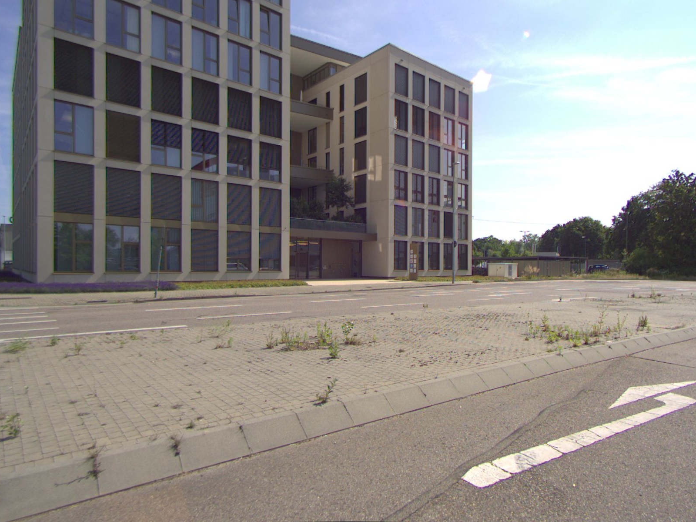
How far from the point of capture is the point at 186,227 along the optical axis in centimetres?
3068

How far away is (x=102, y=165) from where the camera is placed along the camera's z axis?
2741cm

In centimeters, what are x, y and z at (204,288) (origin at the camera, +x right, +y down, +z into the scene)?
(-832, 152, 2501)

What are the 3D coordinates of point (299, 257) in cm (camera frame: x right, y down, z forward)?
(-588, -38, 5186)

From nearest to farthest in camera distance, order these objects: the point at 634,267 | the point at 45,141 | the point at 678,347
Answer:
the point at 678,347
the point at 45,141
the point at 634,267

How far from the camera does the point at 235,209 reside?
109ft

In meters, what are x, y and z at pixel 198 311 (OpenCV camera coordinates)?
(-4.20, 1.37, 12.10)

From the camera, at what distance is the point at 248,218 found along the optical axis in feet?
111

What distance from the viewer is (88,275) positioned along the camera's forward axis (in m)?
26.9

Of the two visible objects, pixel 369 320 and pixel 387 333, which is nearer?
pixel 387 333

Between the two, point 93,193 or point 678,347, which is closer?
point 678,347

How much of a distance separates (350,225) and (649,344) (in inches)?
1463

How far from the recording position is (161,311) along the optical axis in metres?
12.0

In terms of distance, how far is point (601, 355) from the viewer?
21.9 feet

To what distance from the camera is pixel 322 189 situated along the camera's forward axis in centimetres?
5202

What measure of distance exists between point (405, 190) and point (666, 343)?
126ft

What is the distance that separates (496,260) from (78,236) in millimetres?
45869

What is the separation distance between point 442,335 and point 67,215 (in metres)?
26.9

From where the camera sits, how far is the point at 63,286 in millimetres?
22736

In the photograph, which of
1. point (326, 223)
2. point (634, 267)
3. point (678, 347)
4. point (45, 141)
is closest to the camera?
point (678, 347)

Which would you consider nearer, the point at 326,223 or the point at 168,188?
the point at 168,188

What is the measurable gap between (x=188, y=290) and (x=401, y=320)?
17.1m

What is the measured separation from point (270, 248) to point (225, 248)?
12.8 feet
